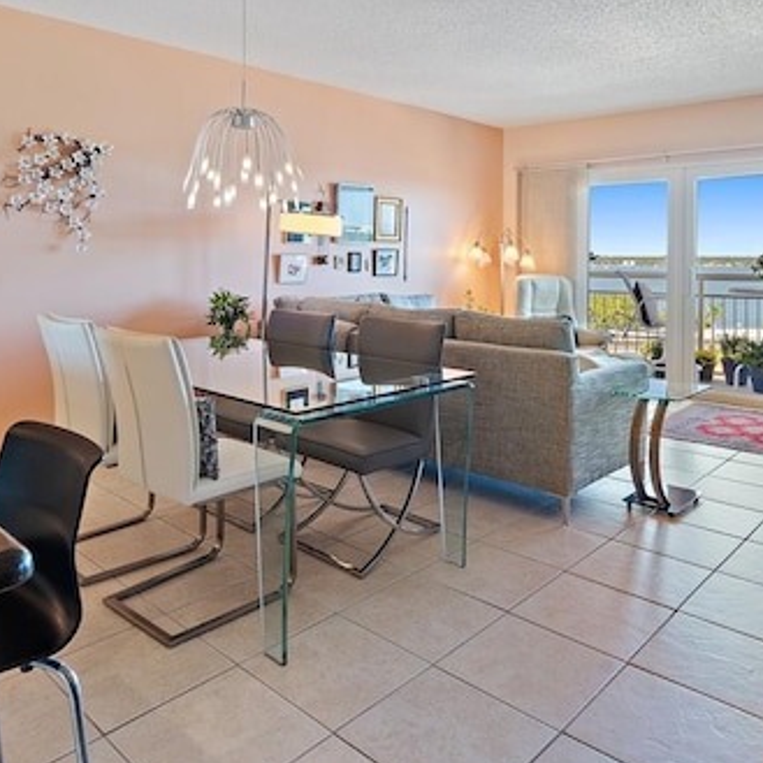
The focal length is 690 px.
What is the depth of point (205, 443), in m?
2.43
